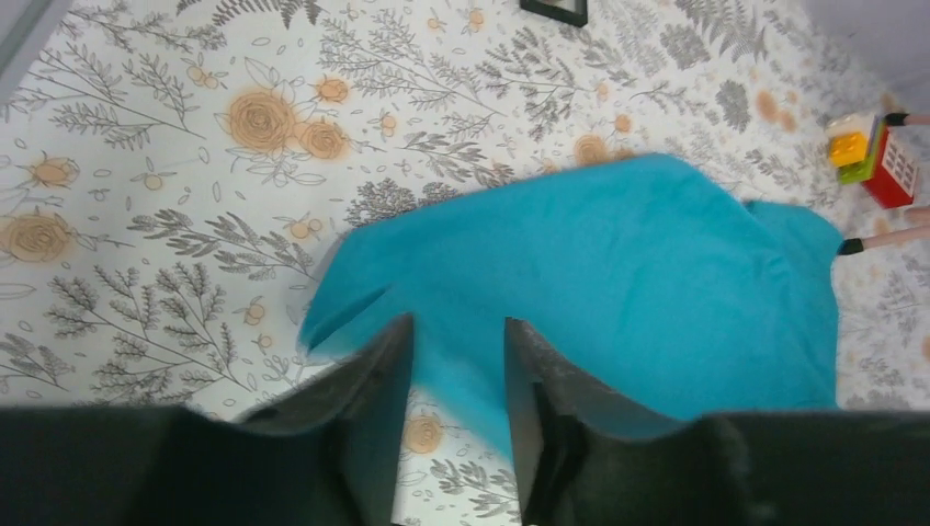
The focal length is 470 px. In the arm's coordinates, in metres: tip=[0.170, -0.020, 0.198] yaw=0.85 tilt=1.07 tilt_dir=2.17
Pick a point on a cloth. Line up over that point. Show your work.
Cloth: pixel (667, 279)
Going straight down, the gripper lands at: (348, 331)
Offset right in the picture ≈ 0.301 m
Offset up in the picture ≈ 0.050 m
Picture right, in the arm's axes = (cos(yaw), sin(yaw)) = (cos(0.85), sin(0.85)) = (0.660, 0.751)
Picture up, in the arm's axes = (-sin(yaw), cos(yaw)) = (-0.751, 0.660)
Move = offset right × picture right + offset up × picture up = 0.301 × (0.660, 0.751) + 0.050 × (-0.751, 0.660) = (0.161, 0.259) m
New position = tip + move = (0.170, -0.020) + (0.161, 0.259) = (0.331, 0.239) m
Length of the move = √(0.161² + 0.259²) = 0.305 m
Already lined up (within 0.02 m)? 0.305 ≥ 0.02, so no
